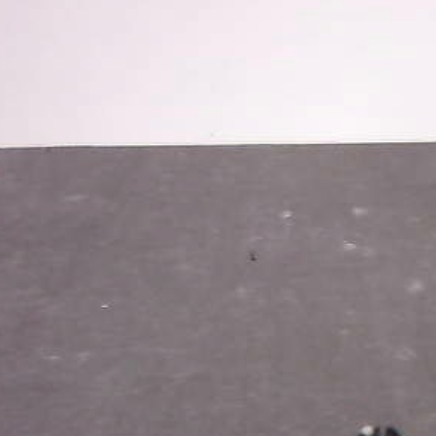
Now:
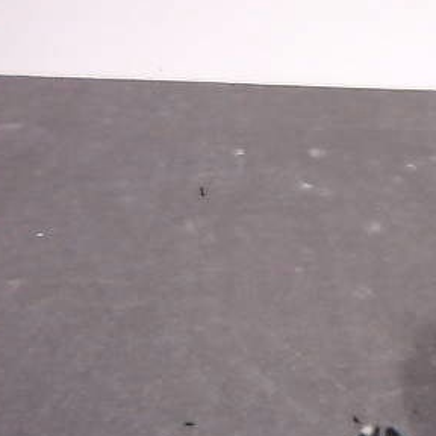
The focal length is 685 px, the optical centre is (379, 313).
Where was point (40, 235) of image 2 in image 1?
[104, 306]
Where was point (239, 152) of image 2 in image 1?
[287, 214]
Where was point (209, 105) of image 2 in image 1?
[257, 167]
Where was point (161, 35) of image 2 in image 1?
[211, 103]
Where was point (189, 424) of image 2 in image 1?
out of view
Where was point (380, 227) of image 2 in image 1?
[422, 286]
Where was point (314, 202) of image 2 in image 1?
[357, 262]
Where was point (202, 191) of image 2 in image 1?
[252, 256]
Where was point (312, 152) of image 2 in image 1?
[355, 211]
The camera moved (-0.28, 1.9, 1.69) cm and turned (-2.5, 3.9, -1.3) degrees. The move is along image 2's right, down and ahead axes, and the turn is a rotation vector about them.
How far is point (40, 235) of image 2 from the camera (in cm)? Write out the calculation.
In image 1: (104, 306)
Lens distortion: small
With the camera's turn undone = (104, 306) rotated by (2.5, -3.9, 1.3) degrees = (48, 268)
Disparity in y = 268 - 235 = 33 px
Pixels from centre = 268 - 313 = -45 px
Depth = (focal length * move down - pixels from centre * move ahead) / disparity = (685 * 1.9 - (-45) * 1.69) / 33 = (1301.5 - (-76.05)) / 33 = 1377.55 / 33 = 41.7 cm
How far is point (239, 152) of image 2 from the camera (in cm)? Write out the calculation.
In image 1: (287, 214)
Lens distortion: small
With the camera's turn undone = (287, 214) rotated by (2.5, -3.9, 1.3) degrees = (241, 179)
Disparity in y = 179 - 152 = 27 px
Pixels from centre = 179 - 313 = -134 px
Depth = (focal length * move down - pixels from centre * move ahead) / disparity = (685 * 1.9 - (-134) * 1.69) / 27 = (1301.5 - (-226.46)) / 27 = 1527.96 / 27 = 56.6 cm
